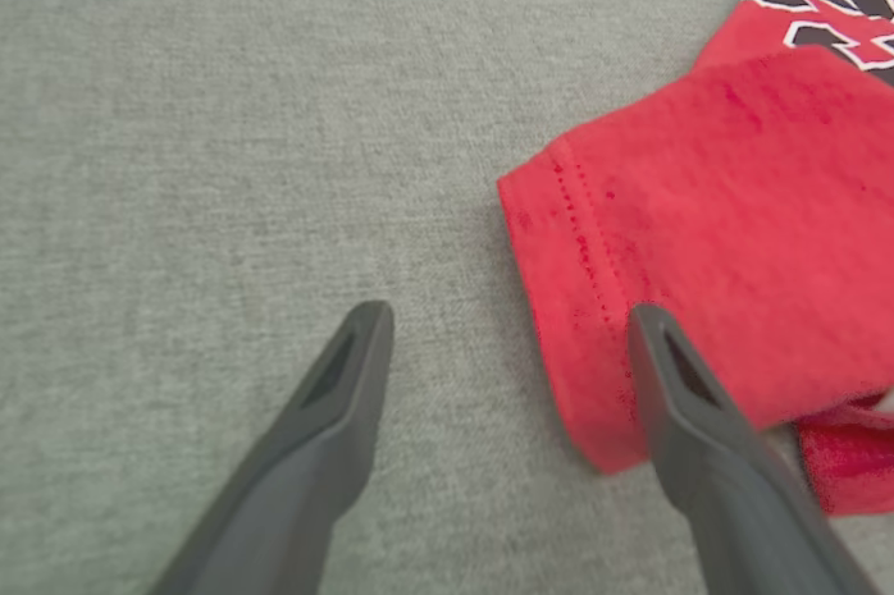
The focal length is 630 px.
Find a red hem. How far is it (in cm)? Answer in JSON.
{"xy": [585, 351], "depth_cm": 11.4}
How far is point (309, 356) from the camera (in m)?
0.112
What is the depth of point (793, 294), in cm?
10.8
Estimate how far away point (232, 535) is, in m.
0.065
